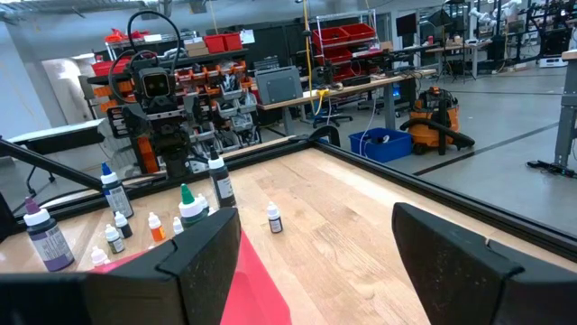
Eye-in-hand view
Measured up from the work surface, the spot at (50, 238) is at 56mm.
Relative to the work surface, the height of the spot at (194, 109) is 181mm.
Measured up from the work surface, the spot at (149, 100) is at 212mm.
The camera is 244mm above the work surface.
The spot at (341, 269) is 0mm above the work surface.
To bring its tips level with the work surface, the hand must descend 187mm.
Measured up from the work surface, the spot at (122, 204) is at 38mm.
